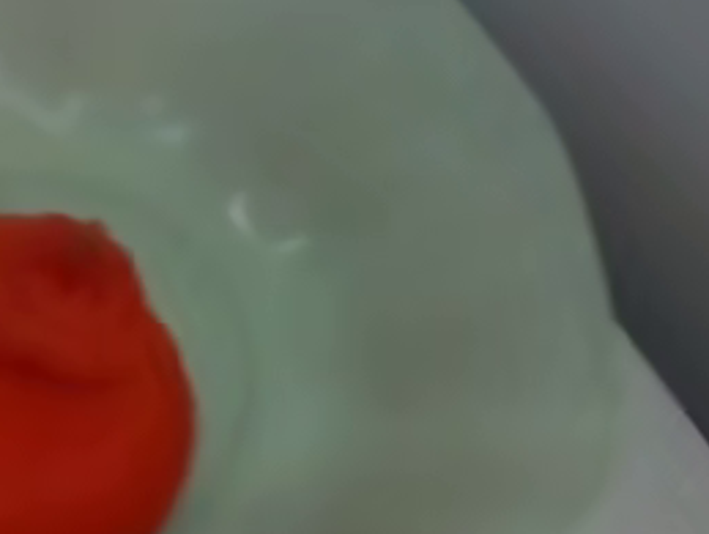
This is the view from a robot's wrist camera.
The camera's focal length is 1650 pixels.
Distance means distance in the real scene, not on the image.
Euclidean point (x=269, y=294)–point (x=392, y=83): 5.7 cm
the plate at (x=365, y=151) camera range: 38.8 cm
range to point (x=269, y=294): 39.0 cm
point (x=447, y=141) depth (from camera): 38.1 cm
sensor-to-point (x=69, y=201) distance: 38.1 cm
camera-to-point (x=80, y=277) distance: 29.2 cm
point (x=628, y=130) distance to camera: 44.9 cm
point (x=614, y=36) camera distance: 42.9 cm
